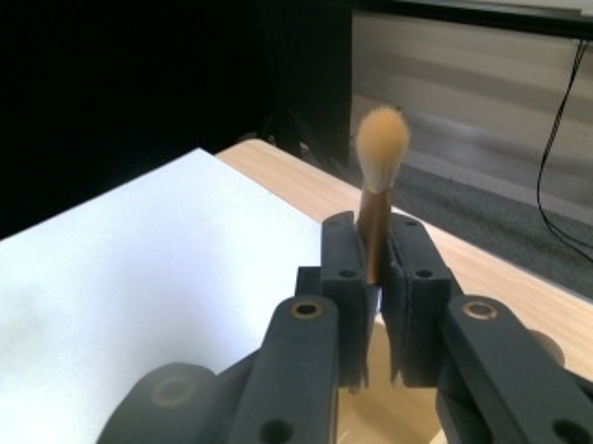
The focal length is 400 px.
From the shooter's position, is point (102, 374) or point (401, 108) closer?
point (102, 374)

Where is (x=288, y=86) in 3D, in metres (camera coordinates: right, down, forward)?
(-0.023, -0.408, 1.211)

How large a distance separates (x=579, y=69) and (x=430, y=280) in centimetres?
137.7

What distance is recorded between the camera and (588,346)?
331 millimetres

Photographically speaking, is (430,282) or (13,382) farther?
(13,382)

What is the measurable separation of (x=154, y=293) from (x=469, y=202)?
1.365 m

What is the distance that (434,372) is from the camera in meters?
0.080

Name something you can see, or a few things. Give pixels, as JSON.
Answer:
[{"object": "brush", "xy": [380, 176]}]

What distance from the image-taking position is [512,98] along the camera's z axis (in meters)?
1.276

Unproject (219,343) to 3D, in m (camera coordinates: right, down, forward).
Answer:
(-0.069, 0.110, 0.371)

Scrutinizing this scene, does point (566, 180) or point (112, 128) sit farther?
point (566, 180)

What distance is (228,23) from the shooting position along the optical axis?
1.044 meters

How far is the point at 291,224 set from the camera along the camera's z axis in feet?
1.593

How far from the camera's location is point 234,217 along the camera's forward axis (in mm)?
511

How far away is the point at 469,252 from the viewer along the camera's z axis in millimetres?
438

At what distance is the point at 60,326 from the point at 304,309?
0.425 m

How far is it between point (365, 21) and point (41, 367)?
5.064 feet

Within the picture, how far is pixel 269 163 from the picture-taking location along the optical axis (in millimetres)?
642
